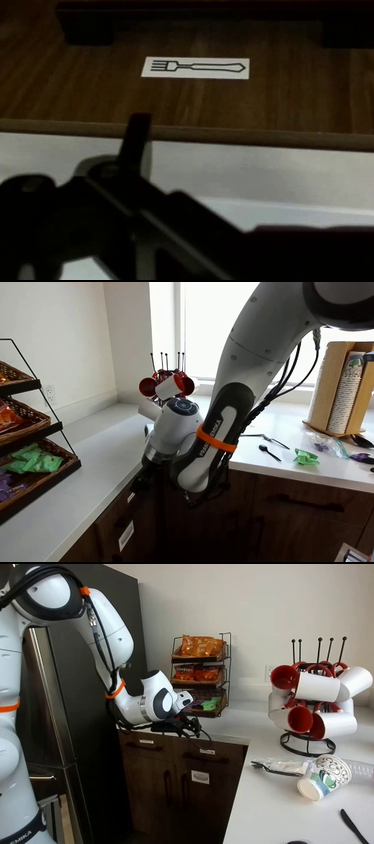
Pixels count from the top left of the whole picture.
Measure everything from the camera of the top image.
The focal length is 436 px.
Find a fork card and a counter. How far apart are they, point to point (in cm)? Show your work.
Fork card: at (195, 68), depth ≈ 29.5 cm
Counter: at (254, 171), depth ≈ 24.5 cm
Difference in the image plane ≈ 6.8 cm
Depth difference = 29.5 − 24.5 = 5.0 cm
Total distance = √(difference in the image plane² + depth difference²) = √(6.8² + 5.0²) = 8.4 cm
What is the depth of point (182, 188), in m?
0.243
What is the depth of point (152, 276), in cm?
10.0
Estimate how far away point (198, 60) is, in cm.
30.0
